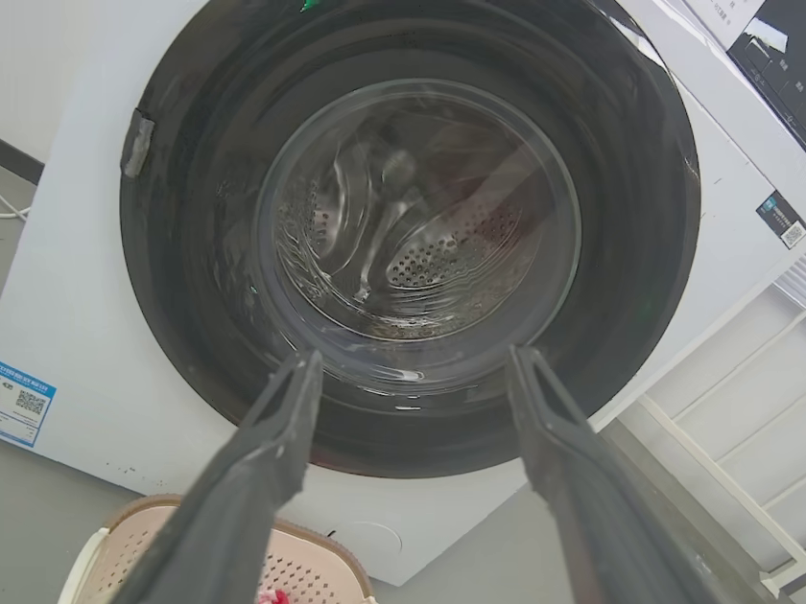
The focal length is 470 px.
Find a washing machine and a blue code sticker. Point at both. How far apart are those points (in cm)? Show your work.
Washing machine: at (402, 185), depth: about 45.6 cm
Blue code sticker: at (14, 396), depth: about 49.9 cm
Difference across the image: about 47.4 cm
Depth difference = 49.9 - 45.6 = 4.3 cm
Total distance = sqrt(difference across the image^2 + depth difference^2) = sqrt(47.4^2 + 4.3^2) = 47.6 cm
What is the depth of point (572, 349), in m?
0.475
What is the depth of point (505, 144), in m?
0.412
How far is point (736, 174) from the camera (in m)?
0.419
